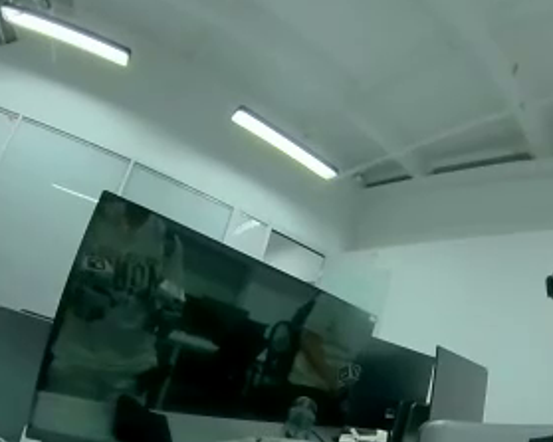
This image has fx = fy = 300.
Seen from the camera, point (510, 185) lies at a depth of 109.9 inches.
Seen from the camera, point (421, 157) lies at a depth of 145.4 inches.
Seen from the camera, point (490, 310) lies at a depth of 91.8 inches.
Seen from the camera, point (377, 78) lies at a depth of 111.4 inches.
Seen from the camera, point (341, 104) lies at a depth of 124.5 inches.
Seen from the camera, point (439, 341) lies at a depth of 99.7 inches.
